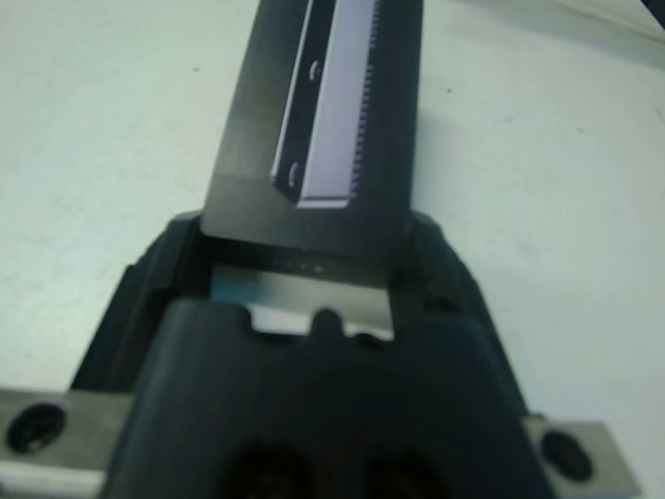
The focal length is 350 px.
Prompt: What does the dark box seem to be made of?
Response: It looks like it's made of smooth printed cardboard.

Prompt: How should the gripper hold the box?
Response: Gently by its sides, without crushing it.

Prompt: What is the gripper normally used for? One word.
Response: Grasping

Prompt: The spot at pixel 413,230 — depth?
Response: around 97 mm

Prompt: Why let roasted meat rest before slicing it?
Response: Resting helps the meat keep more of its juices when it's cut.

